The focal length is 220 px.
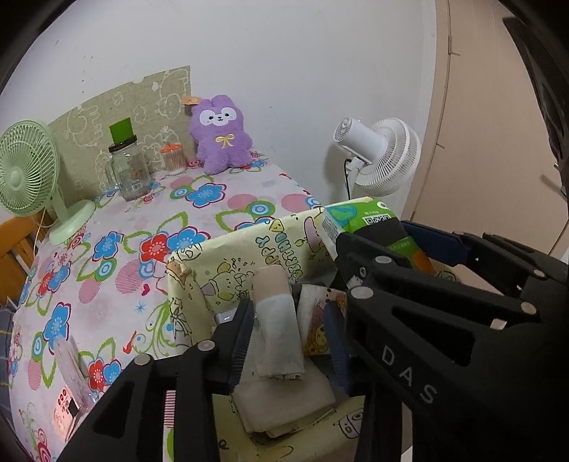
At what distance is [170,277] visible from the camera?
13.0 cm

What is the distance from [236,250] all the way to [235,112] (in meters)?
0.450

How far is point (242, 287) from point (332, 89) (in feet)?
2.340

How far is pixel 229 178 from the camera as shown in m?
0.445

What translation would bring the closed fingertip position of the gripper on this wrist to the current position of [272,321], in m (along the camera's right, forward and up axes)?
(-0.009, 0.014, -0.015)

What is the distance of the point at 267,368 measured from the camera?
12.2 centimetres

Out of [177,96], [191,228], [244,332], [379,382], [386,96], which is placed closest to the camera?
[379,382]

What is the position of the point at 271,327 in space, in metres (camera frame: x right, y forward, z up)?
(-0.010, 0.141, -0.053)

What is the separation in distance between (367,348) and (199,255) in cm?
13.3

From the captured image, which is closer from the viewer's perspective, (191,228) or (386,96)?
(191,228)

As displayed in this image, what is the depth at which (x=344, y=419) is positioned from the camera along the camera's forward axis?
0.268 feet

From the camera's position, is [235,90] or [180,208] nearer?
[180,208]

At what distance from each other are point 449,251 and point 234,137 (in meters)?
0.482

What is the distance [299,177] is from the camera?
2.528ft

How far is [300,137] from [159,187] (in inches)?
18.50

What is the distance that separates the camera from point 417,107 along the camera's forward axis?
0.752 meters

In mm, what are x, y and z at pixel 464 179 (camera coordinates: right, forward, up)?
(823, 728, 321)

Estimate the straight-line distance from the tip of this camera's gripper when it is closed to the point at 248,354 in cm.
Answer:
4.8

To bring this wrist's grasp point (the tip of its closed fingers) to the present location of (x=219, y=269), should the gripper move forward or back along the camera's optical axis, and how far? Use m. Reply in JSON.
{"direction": "forward", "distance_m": 0.039}

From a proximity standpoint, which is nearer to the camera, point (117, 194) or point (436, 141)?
point (117, 194)

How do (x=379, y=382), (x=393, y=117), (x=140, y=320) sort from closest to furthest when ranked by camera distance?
(x=379, y=382) → (x=140, y=320) → (x=393, y=117)

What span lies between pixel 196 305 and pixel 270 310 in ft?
0.185

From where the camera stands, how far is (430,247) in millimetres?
115

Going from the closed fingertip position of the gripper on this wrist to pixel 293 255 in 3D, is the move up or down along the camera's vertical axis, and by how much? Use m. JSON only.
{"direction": "up", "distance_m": 0.028}

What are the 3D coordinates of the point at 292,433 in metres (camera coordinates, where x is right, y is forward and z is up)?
(0.004, 0.103, -0.118)

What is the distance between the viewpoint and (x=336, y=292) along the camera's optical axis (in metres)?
0.155

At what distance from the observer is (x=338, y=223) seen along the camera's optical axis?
13.2cm
